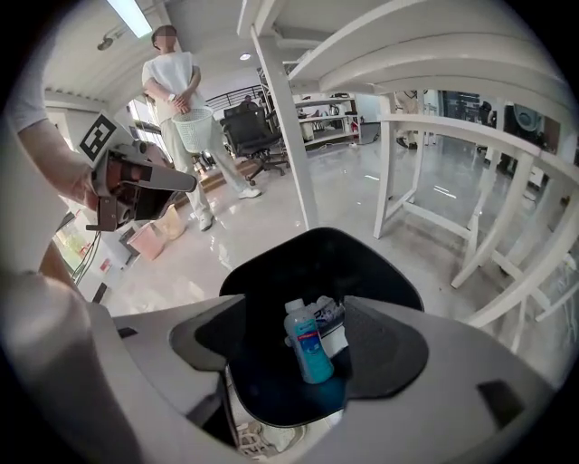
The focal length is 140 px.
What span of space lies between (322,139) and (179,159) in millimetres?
2807

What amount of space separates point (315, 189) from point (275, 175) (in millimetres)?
852

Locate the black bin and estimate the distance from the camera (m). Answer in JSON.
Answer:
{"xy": [276, 272], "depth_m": 0.248}

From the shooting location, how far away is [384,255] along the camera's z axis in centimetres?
44.1

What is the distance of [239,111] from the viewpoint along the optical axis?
1.536 meters

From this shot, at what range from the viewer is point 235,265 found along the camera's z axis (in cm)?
60.8

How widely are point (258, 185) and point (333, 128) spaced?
3205 mm

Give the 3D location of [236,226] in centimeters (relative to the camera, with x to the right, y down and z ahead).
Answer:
(-38.2, -3.0, 89.7)

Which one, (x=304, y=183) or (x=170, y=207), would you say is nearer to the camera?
(x=304, y=183)

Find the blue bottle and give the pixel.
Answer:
[309, 343]

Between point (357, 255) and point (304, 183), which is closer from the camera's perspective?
point (357, 255)

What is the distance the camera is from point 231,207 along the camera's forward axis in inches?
47.46

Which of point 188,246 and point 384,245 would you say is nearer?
point 384,245

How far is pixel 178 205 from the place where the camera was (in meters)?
2.087

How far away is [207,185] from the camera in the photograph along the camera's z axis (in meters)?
2.248

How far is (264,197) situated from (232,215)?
31.4 centimetres

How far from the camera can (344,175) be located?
110.7cm

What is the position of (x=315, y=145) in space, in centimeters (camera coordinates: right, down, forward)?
(52.2, -193.9, 280.2)

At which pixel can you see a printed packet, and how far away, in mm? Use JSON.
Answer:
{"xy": [333, 317], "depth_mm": 278}

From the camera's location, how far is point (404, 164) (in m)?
1.047
